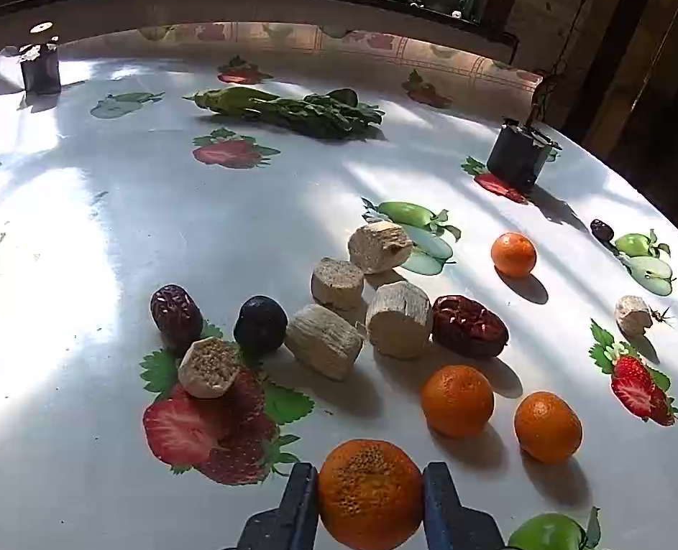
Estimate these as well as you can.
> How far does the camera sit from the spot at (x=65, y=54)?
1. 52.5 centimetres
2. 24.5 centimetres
1
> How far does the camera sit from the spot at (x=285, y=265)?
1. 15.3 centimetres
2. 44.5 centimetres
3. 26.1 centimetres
3
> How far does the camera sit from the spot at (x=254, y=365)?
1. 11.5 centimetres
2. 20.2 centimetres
2
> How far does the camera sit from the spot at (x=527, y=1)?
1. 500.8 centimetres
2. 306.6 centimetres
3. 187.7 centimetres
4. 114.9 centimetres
4
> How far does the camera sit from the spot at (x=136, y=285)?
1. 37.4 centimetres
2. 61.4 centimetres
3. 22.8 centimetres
3
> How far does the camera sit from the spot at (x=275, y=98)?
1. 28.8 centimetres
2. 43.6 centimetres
2
